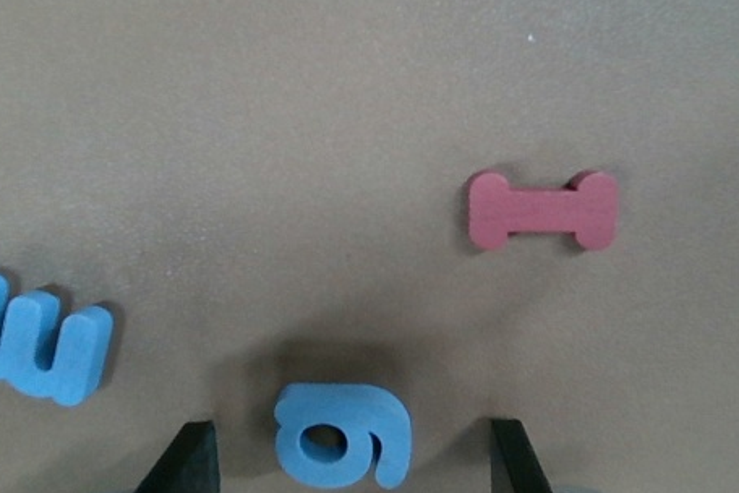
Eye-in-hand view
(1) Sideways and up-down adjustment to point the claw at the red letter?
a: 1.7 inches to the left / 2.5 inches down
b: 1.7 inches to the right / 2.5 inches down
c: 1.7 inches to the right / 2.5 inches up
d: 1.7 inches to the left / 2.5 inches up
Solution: c: 1.7 inches to the right / 2.5 inches up
